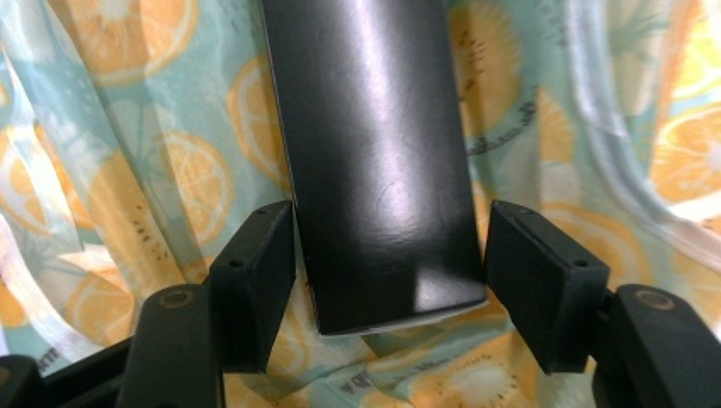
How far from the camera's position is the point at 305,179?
8.6 cm

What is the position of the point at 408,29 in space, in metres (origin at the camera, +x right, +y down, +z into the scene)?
(0.011, -0.040, 0.084)

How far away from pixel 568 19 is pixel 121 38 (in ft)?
0.409

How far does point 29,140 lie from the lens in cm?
12.3

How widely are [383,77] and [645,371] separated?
7.1cm

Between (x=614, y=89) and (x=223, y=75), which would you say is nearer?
(x=614, y=89)

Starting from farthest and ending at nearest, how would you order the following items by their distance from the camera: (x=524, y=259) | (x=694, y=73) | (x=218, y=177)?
1. (x=694, y=73)
2. (x=218, y=177)
3. (x=524, y=259)

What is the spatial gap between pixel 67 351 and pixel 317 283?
70 mm

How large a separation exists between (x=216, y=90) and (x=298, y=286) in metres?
0.064

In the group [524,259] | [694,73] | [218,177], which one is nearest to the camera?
[524,259]

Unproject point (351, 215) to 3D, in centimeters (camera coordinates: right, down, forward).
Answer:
(-0.2, 0.3, 8.7)

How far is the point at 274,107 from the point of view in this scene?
0.386ft

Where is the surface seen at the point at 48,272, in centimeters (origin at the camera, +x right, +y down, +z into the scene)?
(-8.7, 1.9, 10.2)

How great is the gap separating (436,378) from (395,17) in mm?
115

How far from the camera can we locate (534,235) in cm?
7.8

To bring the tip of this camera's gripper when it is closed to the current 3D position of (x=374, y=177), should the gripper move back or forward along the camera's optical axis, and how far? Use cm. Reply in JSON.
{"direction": "back", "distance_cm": 2.6}

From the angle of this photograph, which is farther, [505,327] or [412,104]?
[505,327]

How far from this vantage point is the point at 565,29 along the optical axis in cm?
9.1

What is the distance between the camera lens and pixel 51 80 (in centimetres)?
9.0

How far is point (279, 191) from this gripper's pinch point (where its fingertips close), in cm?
3.6

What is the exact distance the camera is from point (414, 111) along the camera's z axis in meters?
0.086

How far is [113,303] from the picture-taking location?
105 mm

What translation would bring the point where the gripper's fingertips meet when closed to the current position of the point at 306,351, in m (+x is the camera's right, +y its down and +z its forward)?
(-0.026, 0.041, 0.006)

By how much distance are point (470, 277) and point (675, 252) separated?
0.048 metres

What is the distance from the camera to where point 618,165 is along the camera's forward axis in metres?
0.090

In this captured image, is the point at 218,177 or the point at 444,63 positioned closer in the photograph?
the point at 444,63

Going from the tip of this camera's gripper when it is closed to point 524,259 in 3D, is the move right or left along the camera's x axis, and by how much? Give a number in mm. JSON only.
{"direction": "right", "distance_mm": 27}
